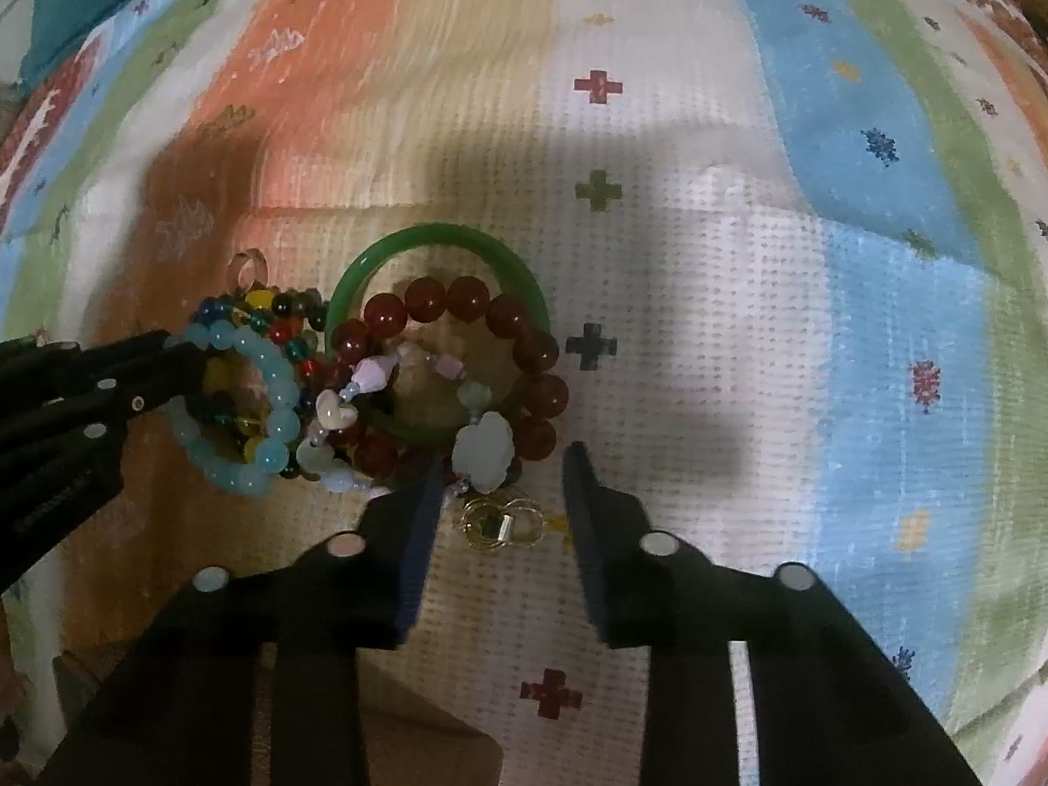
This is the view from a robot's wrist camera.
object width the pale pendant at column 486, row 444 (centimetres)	1.7
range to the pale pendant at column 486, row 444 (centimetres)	12.6
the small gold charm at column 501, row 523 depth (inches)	5.2
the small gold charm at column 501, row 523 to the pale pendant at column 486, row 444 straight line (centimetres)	2.7
